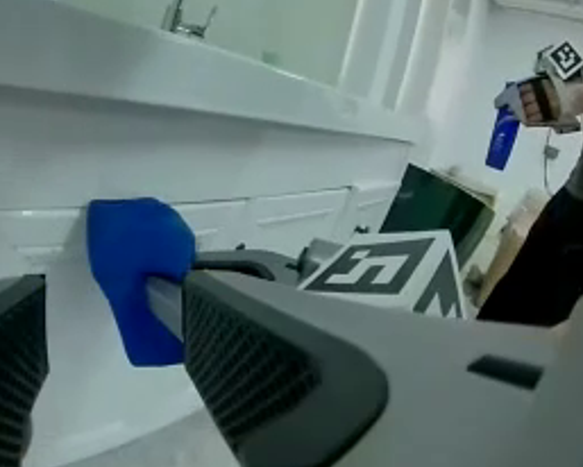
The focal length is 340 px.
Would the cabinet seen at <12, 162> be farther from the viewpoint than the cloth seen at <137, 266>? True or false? false
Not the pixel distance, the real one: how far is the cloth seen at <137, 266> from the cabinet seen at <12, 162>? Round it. 12 centimeters
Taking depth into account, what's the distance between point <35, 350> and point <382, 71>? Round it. 203 centimeters
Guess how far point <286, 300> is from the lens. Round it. 11 centimeters
